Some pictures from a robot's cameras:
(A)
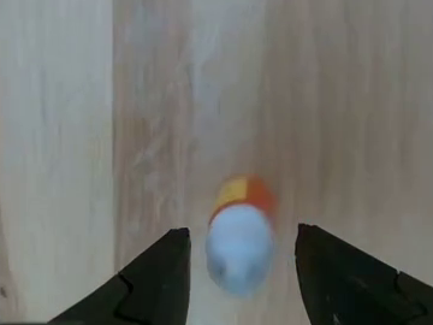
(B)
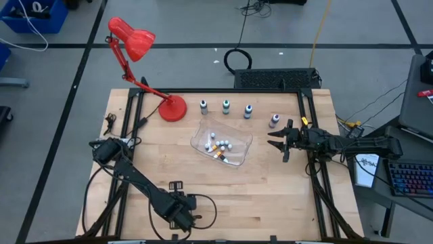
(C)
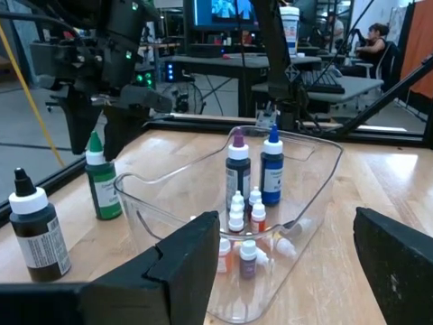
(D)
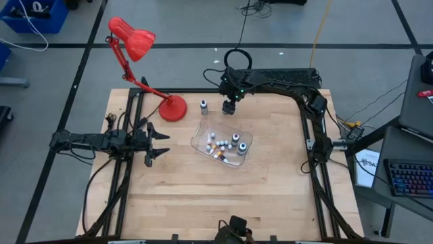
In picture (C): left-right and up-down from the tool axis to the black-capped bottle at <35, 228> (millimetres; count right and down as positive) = [-219, 93]
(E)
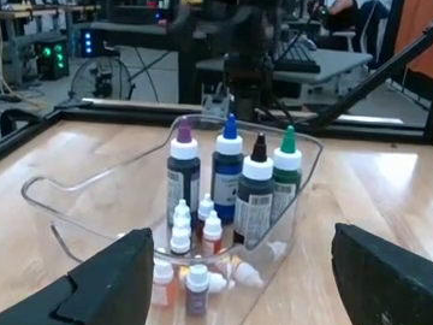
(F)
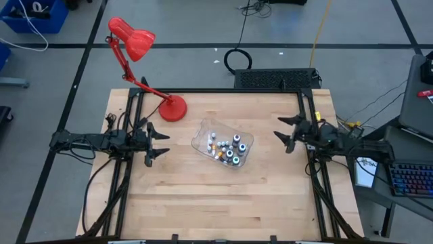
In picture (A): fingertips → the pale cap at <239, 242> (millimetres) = 15
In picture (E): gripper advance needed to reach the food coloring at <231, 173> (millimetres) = 243
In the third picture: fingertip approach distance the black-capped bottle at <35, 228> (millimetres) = 137
